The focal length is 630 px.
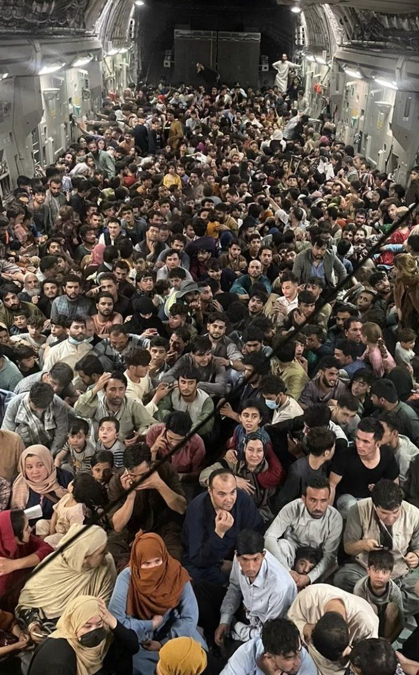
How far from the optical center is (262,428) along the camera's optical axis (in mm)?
3412

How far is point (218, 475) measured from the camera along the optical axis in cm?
289

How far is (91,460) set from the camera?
3284mm

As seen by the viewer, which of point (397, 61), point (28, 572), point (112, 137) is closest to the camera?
point (28, 572)

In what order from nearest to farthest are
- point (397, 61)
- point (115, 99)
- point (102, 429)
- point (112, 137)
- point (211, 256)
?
point (102, 429) < point (211, 256) < point (397, 61) < point (112, 137) < point (115, 99)

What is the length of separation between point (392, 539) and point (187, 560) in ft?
3.18

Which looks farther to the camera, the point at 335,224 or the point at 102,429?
the point at 335,224

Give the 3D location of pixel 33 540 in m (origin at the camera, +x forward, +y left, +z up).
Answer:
(2.94, 0.81, -0.94)

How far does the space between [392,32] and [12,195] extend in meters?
6.33

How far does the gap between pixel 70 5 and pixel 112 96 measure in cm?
575

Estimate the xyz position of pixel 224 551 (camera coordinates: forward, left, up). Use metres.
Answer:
(2.99, -0.07, -1.02)

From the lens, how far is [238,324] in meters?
4.65

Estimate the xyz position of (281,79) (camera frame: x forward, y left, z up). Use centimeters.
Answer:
(2016, -230, 825)

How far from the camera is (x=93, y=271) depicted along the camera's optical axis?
561 centimetres

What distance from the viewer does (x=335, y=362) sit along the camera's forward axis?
384 centimetres

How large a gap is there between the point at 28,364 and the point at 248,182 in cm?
552

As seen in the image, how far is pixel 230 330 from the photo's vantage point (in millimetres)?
4475

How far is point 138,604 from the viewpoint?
257 cm

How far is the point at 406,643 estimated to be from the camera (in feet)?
8.52

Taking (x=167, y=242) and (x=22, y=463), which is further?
(x=167, y=242)

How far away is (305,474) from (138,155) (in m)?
9.83

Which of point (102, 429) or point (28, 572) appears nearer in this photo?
point (28, 572)

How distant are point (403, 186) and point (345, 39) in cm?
677
